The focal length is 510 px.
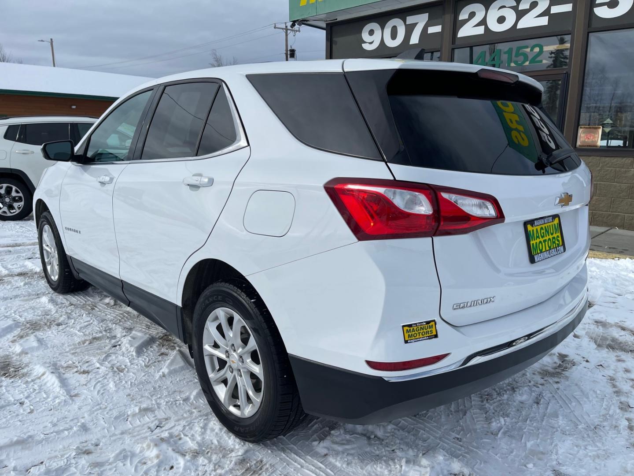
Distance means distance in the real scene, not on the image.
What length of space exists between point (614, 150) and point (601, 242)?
5.75ft

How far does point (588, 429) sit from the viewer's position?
2650 millimetres

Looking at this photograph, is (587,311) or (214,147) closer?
(214,147)

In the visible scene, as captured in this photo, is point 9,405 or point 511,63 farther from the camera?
point 511,63

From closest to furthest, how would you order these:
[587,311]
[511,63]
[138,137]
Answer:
[138,137]
[587,311]
[511,63]

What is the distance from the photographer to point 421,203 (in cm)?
183

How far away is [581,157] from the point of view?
7777 millimetres

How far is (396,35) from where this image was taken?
32.1 ft

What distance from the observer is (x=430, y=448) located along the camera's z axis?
2.47 m

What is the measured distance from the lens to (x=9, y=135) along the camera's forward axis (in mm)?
9438

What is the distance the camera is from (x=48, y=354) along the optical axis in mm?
3455

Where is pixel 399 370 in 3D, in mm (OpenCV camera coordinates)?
(303, 484, 1852)

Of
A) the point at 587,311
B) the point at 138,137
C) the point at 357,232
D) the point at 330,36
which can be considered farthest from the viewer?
the point at 330,36

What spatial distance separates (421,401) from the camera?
6.39 feet

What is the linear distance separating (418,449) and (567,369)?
4.71 ft

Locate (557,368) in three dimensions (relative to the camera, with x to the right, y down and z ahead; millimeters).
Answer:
(1577, 856, 3318)

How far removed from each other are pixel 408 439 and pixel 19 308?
353 cm

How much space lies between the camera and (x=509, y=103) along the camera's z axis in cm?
246

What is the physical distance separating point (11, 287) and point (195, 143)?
336 cm

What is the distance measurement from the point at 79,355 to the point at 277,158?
2217 millimetres

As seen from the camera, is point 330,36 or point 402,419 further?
point 330,36

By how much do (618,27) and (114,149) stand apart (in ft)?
23.6

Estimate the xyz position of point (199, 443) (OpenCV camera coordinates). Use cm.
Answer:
(-58, 102, 251)
